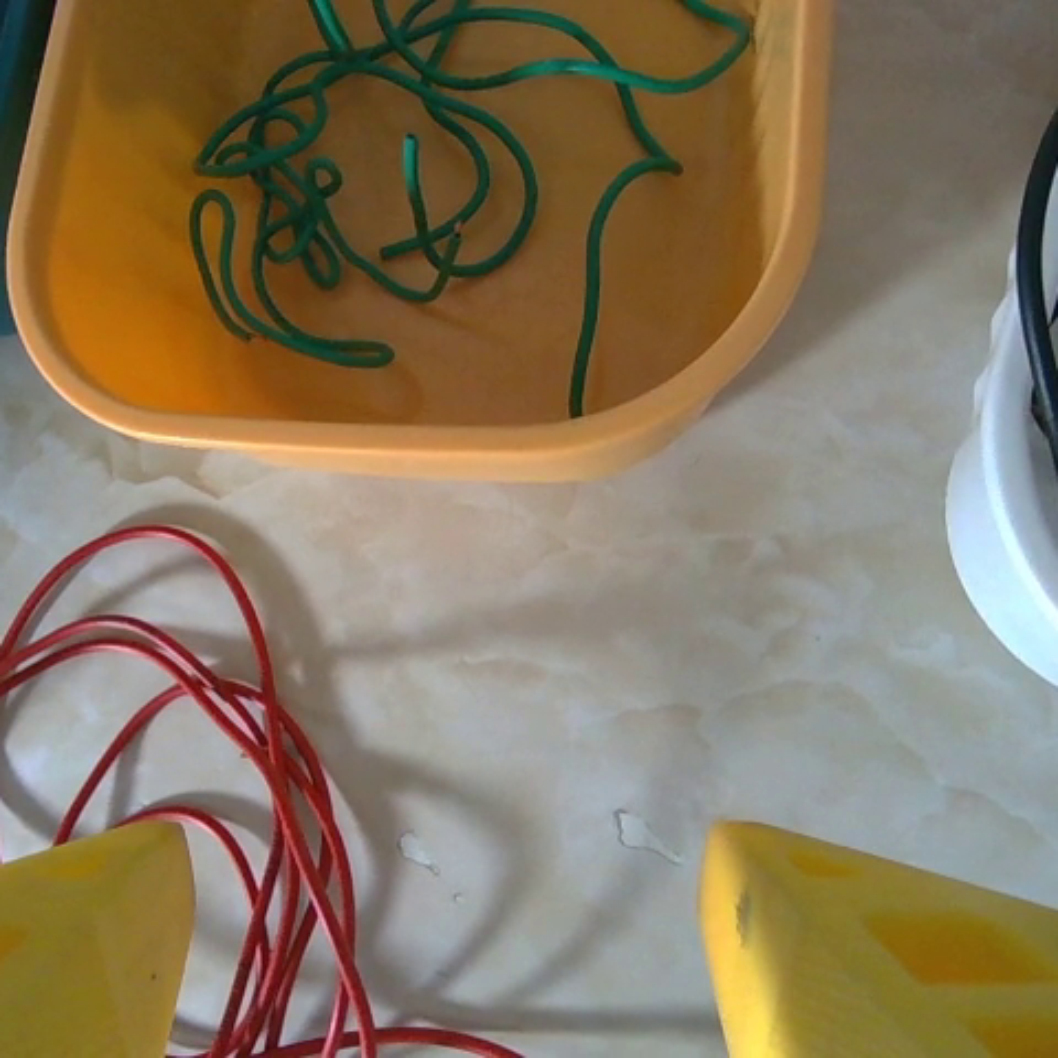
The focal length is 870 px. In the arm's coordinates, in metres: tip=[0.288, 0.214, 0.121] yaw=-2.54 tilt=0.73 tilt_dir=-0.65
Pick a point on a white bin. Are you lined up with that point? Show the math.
White bin: pixel (1037, 596)
Spot straight below the gripper: (570, 801)
Gap right in the image ≈ 0.078 m
Gap up in the image ≈ 0.034 m
Image right, in the arm's axes = (cos(yaw), sin(yaw)) = (cos(-2.54), sin(-2.54)) = (-0.824, -0.566)
Image up, in the arm's axes = (-sin(yaw), cos(yaw)) = (0.566, -0.824)
Move = gap right · image right + gap up · image up = 0.078 · (-0.824, -0.566) + 0.034 · (0.566, -0.824) = (-0.045, -0.072) m
New position = tip + move = (0.288, 0.214) + (-0.045, -0.072) = (0.243, 0.142) m
Length of the move = √((-0.045)² + (-0.072)²) = 0.085 m
Lined up (within 0.02 m)? 0.085 ≥ 0.02, so no
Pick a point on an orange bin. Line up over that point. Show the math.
Orange bin: pixel (397, 430)
Spot straight below the gripper: (570, 801)
Gap right in the image ≈ -0.020 m
Gap up in the image ≈ 0.067 m
Image right, in the arm's axes = (cos(yaw), sin(yaw)) = (cos(-2.54), sin(-2.54)) = (-0.824, -0.566)
Image up, in the arm's axes = (-sin(yaw), cos(yaw)) = (0.566, -0.824)
Move = gap right · image right + gap up · image up = -0.020 · (-0.824, -0.566) + 0.067 · (0.566, -0.824) = (0.054, -0.044) m
New position = tip + move = (0.288, 0.214) + (0.054, -0.044) = (0.342, 0.170) m
Length of the move = √(0.054² + (-0.044)²) = 0.070 m
Lined up before the move (within 0.02 m)? 0.070 ≥ 0.02, so no
